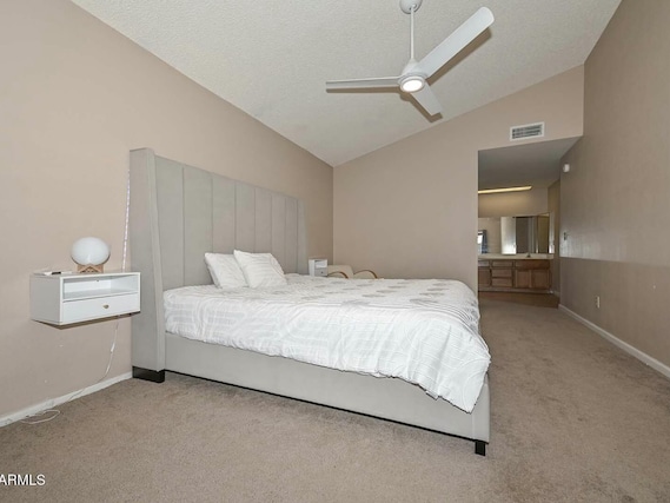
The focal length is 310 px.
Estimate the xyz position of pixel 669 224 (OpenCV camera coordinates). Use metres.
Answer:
(2.56, -0.21, 2.39)

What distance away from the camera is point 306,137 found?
14.6 feet

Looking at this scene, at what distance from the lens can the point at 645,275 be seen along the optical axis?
108 inches

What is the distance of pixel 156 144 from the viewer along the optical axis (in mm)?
2621

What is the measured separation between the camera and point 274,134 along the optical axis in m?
4.12

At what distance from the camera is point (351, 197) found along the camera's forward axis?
5600 millimetres

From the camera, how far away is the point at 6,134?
1780mm

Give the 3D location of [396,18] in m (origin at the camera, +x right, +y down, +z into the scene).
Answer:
(0.53, -2.02, 2.72)

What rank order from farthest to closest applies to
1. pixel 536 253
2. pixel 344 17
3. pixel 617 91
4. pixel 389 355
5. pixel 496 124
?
pixel 536 253, pixel 496 124, pixel 617 91, pixel 344 17, pixel 389 355

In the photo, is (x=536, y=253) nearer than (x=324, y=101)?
No

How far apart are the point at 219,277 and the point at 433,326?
191 cm

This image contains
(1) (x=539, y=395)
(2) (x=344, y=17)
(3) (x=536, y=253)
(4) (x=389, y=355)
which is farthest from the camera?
(3) (x=536, y=253)

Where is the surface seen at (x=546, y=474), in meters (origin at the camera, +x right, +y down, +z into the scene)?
(0.92, 0.96, 1.35)

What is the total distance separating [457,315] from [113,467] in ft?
5.82

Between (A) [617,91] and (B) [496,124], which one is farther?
(B) [496,124]

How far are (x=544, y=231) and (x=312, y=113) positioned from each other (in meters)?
6.34

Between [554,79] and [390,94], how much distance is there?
7.98ft

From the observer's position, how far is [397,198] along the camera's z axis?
528cm

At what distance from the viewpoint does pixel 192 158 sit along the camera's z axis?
9.64 ft

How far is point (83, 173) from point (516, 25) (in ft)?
13.5

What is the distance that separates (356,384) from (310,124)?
3435 millimetres

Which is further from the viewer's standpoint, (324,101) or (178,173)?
(324,101)

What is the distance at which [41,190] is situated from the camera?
1.93 meters
